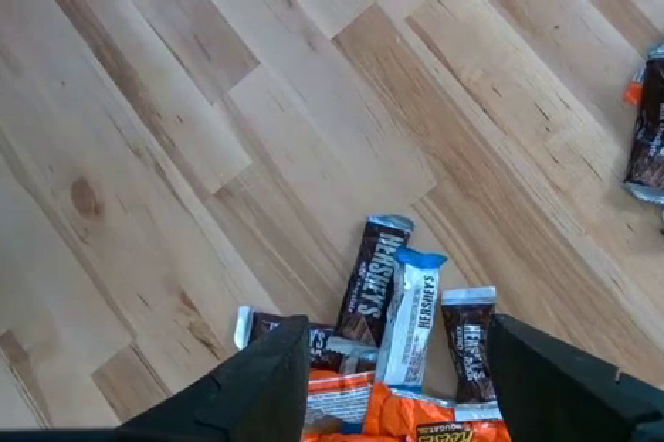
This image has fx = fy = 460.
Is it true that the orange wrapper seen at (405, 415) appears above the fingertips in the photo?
No
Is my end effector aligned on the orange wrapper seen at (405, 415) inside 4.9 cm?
No
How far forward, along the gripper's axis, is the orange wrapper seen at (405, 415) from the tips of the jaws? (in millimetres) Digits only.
113
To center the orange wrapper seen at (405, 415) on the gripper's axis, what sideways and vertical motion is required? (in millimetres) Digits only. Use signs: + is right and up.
(13, -117)
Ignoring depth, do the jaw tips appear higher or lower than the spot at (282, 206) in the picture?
Lower
